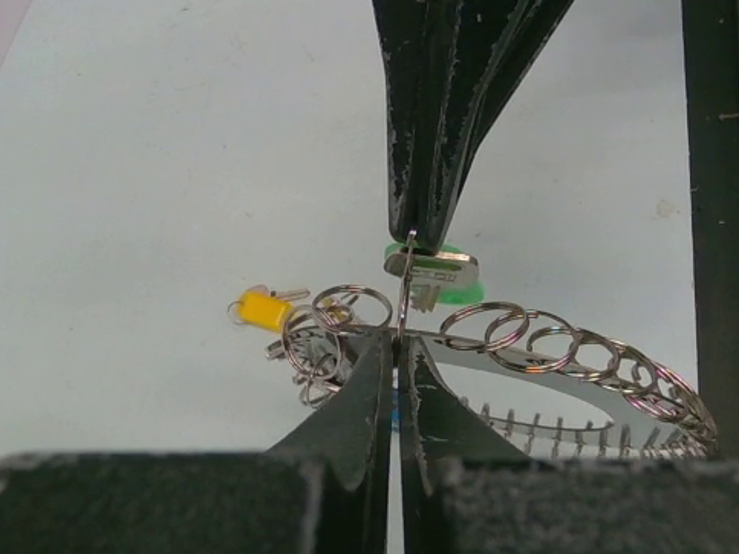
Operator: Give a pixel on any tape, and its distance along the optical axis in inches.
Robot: Can't see any tape
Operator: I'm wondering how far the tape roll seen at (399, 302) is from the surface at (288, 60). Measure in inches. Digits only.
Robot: Tape roll not visible
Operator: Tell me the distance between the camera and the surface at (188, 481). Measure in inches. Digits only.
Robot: 1.4
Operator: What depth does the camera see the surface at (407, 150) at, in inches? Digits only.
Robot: 5.3
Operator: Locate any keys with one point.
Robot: (263, 309)
